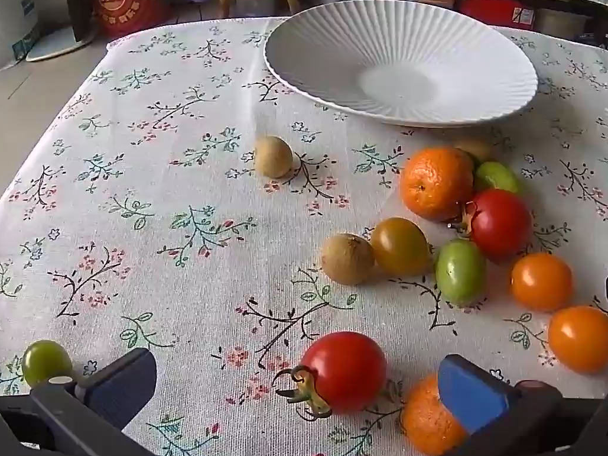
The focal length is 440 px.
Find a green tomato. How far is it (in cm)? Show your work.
Position in the image: (459, 269)
Edge pixels: (458, 305), (462, 239)
Size in the image = sqrt((462 - 458)**2 + (305 - 239)**2) = 66 px
Real size ~ 3.3 cm
Depth = focal length * real size / size in the image = 440 * 3.3 / 66 = 22.0 cm
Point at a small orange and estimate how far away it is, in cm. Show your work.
Position in the image: (436, 184)
Edge pixels: (436, 146), (436, 220)
Size in the image = 220 - 146 = 74 px
Real size ~ 4.1 cm
Depth = focal length * real size / size in the image = 440 * 4.1 / 74 = 24.4 cm
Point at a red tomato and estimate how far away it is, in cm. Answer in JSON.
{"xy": [498, 213], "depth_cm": 21.3}
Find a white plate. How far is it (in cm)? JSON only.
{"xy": [410, 64], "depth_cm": 34.6}
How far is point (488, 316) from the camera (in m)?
0.210
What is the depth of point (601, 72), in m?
0.377
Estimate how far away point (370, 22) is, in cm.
35.7
